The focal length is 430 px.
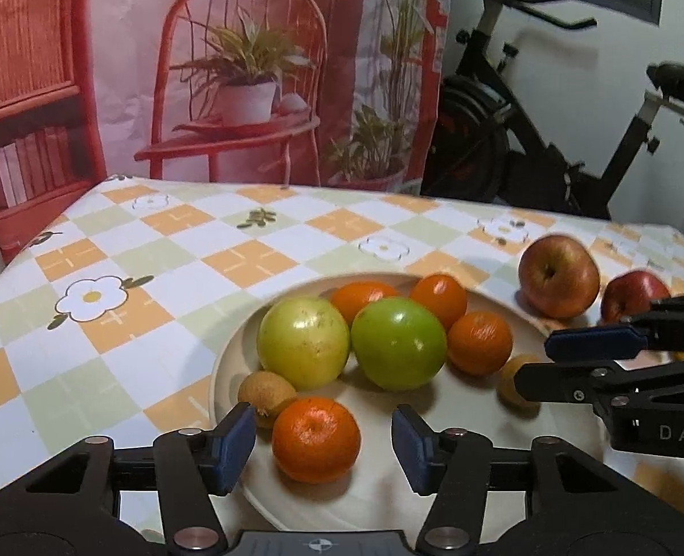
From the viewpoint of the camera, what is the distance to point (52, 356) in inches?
8.32

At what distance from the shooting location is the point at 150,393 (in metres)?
0.201

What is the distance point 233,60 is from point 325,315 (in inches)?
27.79

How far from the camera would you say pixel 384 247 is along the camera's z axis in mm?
362

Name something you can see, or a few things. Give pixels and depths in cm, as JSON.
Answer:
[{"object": "green apple", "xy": [398, 343], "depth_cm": 19.1}, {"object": "mandarin", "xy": [316, 440], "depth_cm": 15.3}, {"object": "cream plate", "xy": [228, 360], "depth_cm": 19.4}]

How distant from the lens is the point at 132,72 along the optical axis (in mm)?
587

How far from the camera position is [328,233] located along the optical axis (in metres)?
0.373

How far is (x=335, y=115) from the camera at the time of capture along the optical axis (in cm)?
98.8

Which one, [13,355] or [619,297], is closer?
[13,355]

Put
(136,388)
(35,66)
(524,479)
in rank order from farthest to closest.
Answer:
(35,66), (136,388), (524,479)

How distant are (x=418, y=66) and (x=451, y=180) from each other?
436mm

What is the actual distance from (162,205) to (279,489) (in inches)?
13.20

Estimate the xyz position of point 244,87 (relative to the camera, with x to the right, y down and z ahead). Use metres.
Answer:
(-0.187, -0.380, 0.769)

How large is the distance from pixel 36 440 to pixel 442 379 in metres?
0.220

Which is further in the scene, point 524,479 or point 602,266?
point 602,266

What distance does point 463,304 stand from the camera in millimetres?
246

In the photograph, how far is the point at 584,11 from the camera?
1.090 m

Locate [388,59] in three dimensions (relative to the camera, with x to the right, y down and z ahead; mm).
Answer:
(129, -588, 1033)
